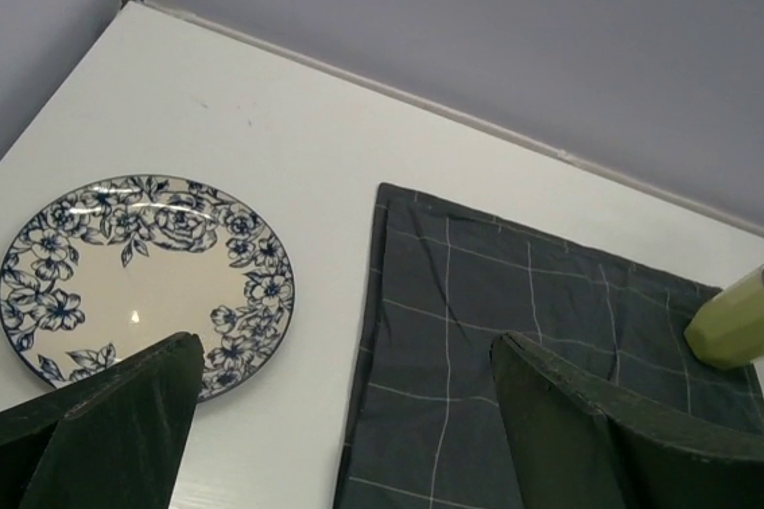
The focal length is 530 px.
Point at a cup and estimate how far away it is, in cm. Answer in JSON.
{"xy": [745, 325], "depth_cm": 52.8}
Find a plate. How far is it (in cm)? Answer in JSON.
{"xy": [135, 260], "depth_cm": 43.6}
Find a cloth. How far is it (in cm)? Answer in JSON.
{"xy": [461, 275], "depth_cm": 53.8}
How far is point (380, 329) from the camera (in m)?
0.470
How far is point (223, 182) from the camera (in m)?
0.513
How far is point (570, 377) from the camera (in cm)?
10.4
